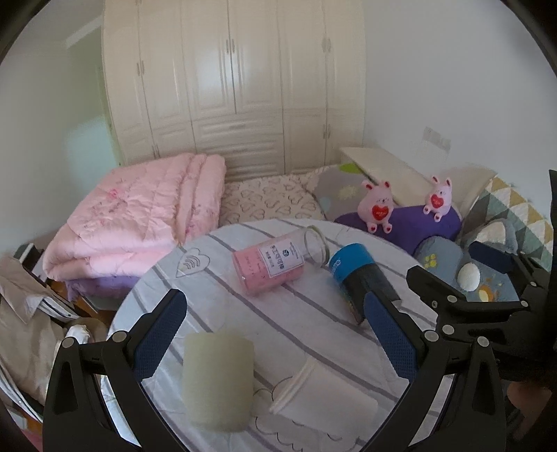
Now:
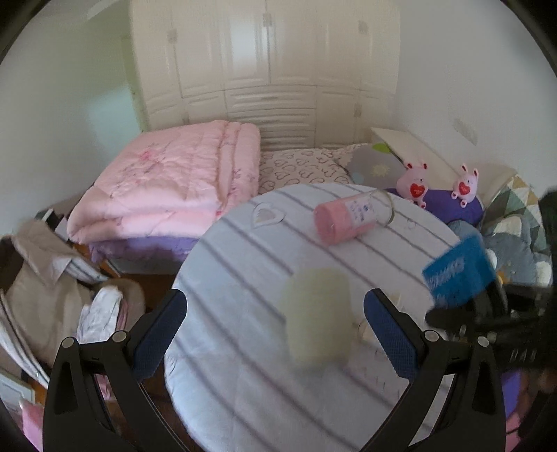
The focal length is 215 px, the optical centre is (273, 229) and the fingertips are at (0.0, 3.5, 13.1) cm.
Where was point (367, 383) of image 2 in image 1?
[281, 449]
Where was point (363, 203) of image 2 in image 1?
[283, 247]
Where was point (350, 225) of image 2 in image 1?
[266, 274]
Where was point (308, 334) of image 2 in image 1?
[192, 397]
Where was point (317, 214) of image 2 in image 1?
[234, 262]
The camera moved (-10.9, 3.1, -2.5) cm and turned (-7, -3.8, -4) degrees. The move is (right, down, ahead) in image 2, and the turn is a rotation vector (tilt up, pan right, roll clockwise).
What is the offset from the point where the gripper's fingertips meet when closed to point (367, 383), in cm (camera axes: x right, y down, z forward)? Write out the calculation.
In image 1: (281, 449)
Lens distortion: too large to triangulate
Depth by eye: about 18.5 cm
Right of the camera: about 11.0 cm
Down from the camera: about 18.2 cm
Offset = (right, down, depth) - fingertips = (11.0, 18.2, 18.5) - (0.0, 3.5, 13.1) = (11.0, 14.7, 5.4) cm
Between the fingers? no
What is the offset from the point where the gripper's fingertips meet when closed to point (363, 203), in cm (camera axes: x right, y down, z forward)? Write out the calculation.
In image 1: (283, 247)
Lens distortion: too large to triangulate
Depth by eye: about 31.4 cm
Right of the camera: about 14.0 cm
Down from the camera: about -4.0 cm
Offset = (right, down, depth) - fingertips = (14.0, -4.0, 31.4) - (0.0, 3.5, 13.1) = (14.0, -7.5, 18.3) cm
Between the fingers? no
